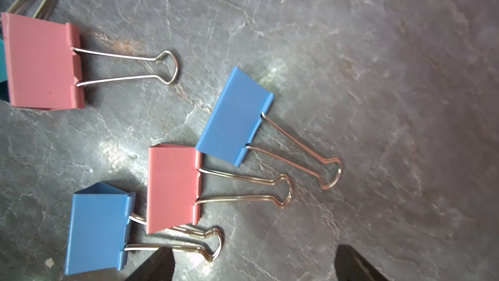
Sorting the pink binder clip at pixel <41, 43> and the blue folding clip at pixel <244, 100> by pixel row counted from the top, smallest first, which ends up first in the list: the pink binder clip at pixel <41, 43> or the blue folding clip at pixel <244, 100>?
[A] the blue folding clip
[B] the pink binder clip
Answer: B
Does a push to the right in the image carry the pink binder clip at pixel <41, 43> away from or toward the blue folding clip at pixel <244, 100>?
[A] away from
[B] toward
Answer: B
